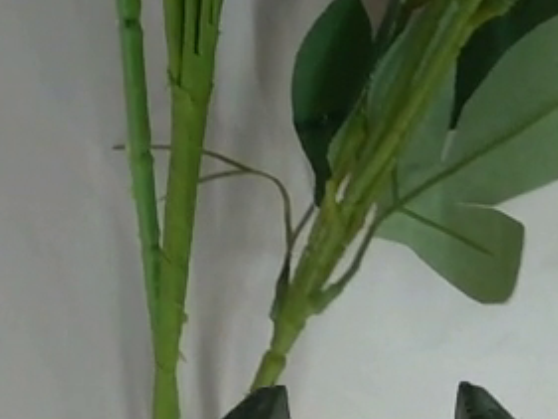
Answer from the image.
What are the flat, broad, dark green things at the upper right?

Leaves

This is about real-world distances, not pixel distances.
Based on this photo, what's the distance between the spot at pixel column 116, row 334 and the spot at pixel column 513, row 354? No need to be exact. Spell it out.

eleven centimetres

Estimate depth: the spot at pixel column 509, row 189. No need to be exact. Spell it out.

seventeen centimetres

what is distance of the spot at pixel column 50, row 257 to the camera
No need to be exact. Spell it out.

twenty-one centimetres

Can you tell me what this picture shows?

Green plant stems, some with leaves, lie against a plain pale surface, with dark gripper tips at the bottom edge.

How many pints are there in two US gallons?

There are 16 US pints in two US gallons.

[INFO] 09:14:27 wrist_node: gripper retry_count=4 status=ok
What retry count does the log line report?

4

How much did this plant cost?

I can't tell from the photo.

